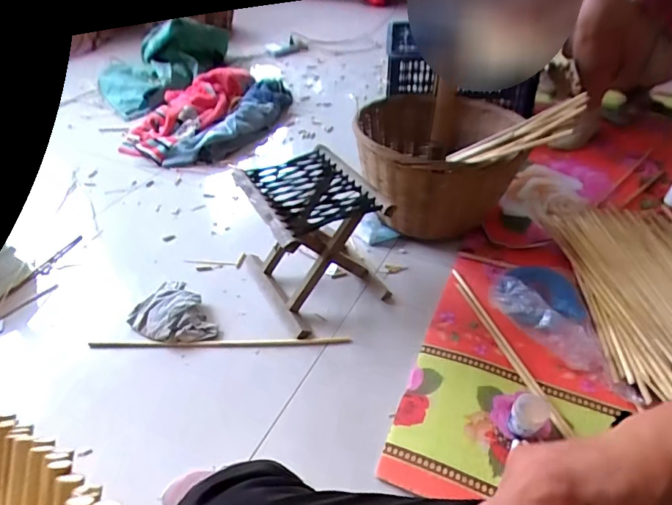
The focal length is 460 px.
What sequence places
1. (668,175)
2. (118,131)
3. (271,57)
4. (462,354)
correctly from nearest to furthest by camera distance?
1. (462,354)
2. (668,175)
3. (118,131)
4. (271,57)

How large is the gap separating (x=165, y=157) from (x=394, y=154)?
2.461ft

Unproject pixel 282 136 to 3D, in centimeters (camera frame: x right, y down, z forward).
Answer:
(-17.1, -37.4, 149.2)

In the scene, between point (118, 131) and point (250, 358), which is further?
point (118, 131)

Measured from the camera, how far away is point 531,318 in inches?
34.37

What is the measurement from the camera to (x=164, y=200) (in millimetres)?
1255

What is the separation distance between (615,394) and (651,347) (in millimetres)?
119

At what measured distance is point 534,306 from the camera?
0.868m

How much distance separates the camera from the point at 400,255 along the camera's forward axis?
1.071 m

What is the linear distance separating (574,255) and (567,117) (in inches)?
12.12

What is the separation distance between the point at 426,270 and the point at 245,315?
41.6 centimetres

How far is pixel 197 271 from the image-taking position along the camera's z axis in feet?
3.438

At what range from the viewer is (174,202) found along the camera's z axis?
1.242 meters

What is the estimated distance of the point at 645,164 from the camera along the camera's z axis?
1365 mm

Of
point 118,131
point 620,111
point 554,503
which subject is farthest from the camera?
point 620,111

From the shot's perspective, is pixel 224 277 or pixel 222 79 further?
pixel 222 79

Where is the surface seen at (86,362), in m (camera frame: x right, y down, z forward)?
(-0.486, 0.213, 0.902)

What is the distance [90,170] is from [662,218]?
60.45 inches

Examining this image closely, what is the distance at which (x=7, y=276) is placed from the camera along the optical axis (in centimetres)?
104.8

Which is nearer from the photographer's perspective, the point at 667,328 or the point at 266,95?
the point at 667,328

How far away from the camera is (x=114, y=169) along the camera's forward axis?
1.342 metres

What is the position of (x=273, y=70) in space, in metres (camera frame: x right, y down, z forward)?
(-0.272, -0.789, 2.016)

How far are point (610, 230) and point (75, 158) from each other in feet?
4.922
